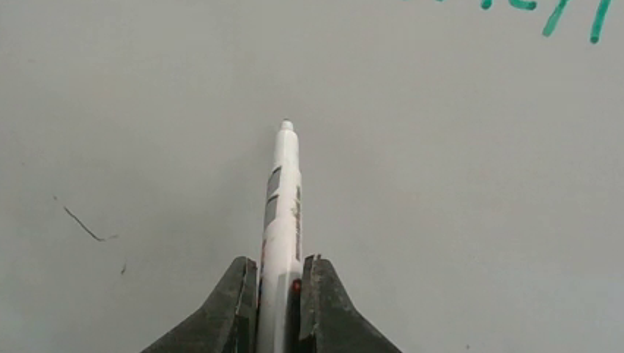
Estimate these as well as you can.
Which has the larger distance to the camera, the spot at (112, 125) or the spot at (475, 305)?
The spot at (475, 305)

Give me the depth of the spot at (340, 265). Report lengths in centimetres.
About 26 cm

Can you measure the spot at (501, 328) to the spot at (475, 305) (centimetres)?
About 2 cm

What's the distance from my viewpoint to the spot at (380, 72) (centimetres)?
About 23 cm

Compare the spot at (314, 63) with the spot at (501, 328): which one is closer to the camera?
The spot at (314, 63)

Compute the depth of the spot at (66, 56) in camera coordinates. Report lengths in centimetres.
About 22 cm

